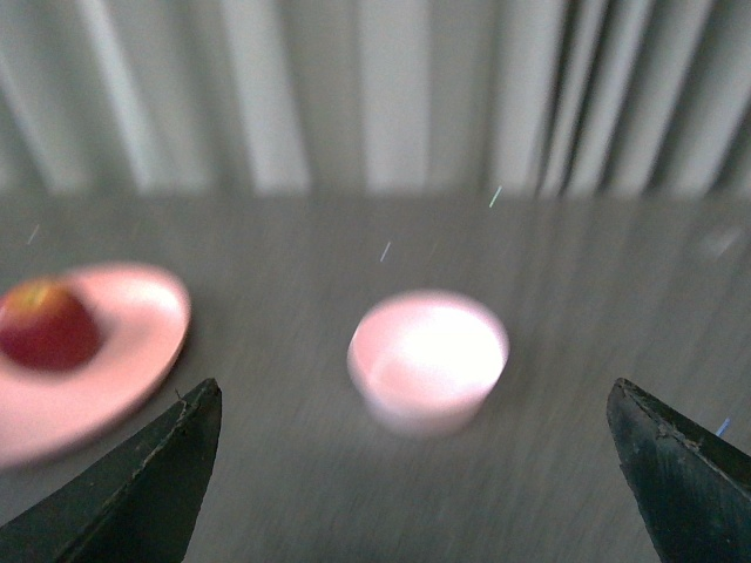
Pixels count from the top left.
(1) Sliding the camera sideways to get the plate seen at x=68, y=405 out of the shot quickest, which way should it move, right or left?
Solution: Right.
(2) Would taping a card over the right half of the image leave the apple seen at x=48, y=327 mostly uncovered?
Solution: Yes.
